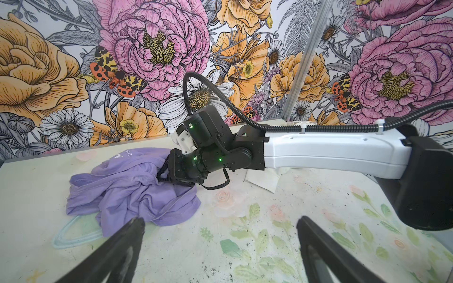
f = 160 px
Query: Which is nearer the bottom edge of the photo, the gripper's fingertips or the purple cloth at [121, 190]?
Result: The gripper's fingertips are nearer the bottom of the photo than the purple cloth at [121, 190].
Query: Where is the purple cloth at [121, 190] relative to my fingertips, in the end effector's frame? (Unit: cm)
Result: Using the gripper's own axes, the move from the fingertips to the purple cloth at [121, 190] is 22.0 cm left, 17.4 cm down and 21.2 cm forward.
